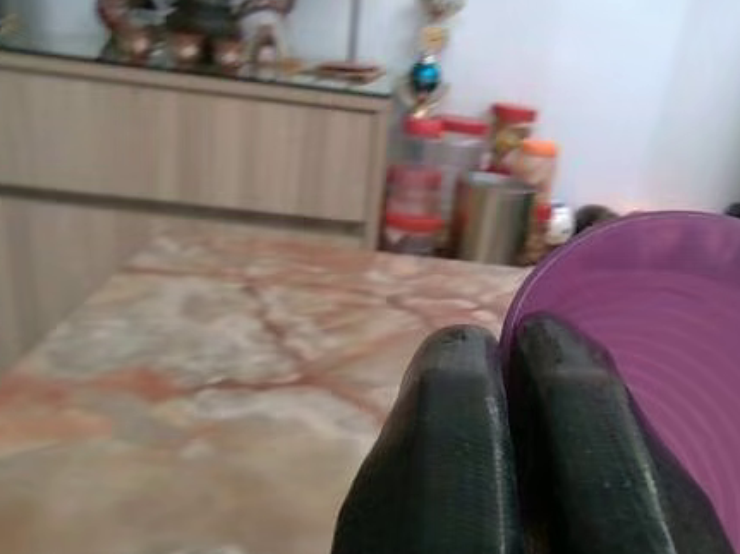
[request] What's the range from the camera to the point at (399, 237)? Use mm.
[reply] 1200 millimetres
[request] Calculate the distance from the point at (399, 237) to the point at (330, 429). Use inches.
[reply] 29.6 inches
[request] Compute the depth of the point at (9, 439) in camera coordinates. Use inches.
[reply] 17.3 inches
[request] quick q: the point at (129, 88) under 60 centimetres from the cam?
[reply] no
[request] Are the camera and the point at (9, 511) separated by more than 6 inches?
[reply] yes
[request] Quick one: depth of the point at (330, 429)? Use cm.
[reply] 47.0 centimetres
